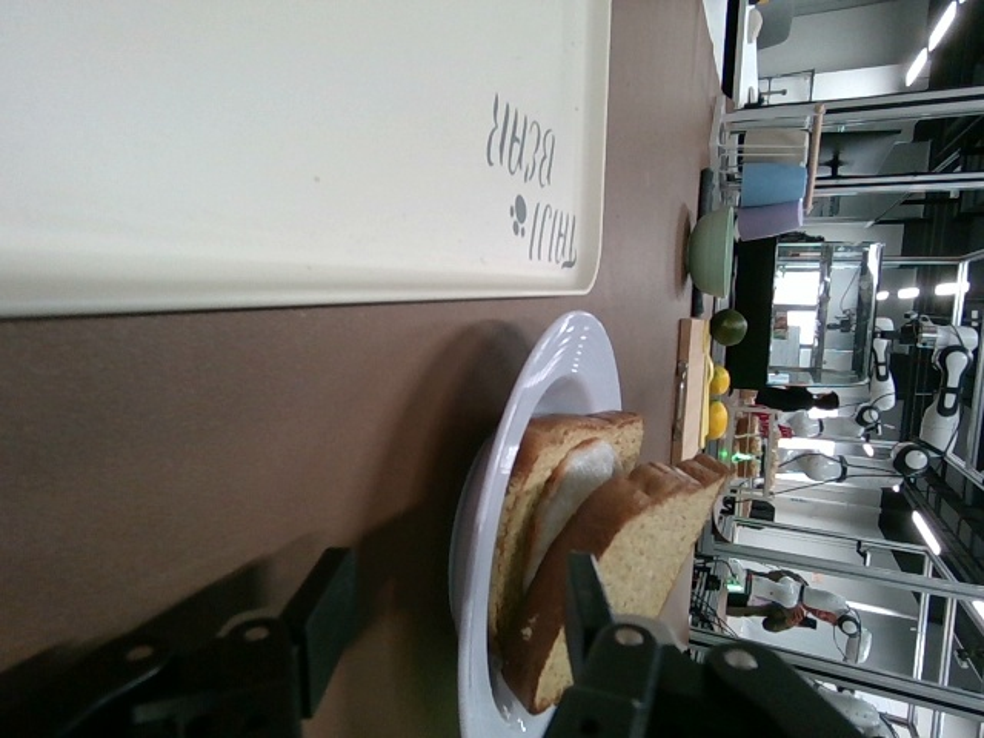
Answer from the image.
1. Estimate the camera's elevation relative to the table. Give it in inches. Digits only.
4.4
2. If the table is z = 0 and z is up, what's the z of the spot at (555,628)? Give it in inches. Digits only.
1.9
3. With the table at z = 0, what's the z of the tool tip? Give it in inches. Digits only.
1.5
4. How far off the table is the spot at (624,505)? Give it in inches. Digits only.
2.6
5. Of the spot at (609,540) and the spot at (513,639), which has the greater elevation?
spot at (609,540)
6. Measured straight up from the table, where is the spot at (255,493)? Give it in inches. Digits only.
0.0
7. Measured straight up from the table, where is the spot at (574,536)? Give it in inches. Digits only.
2.0
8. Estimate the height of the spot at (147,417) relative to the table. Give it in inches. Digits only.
0.0
